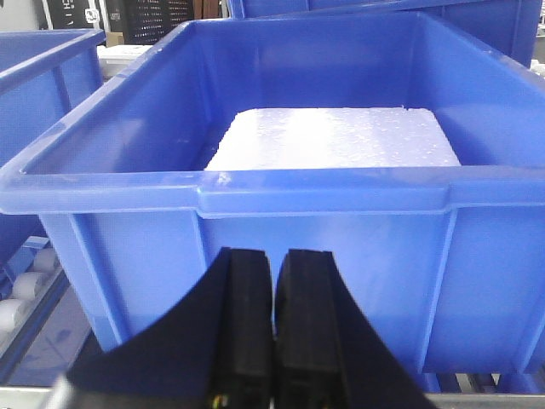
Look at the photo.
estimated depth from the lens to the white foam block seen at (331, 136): 18.1 inches
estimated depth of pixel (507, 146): 13.2 inches
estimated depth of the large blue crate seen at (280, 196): 8.0 inches
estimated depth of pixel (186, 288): 10.7 inches
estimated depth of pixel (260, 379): 2.9 inches
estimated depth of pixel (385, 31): 23.6 inches
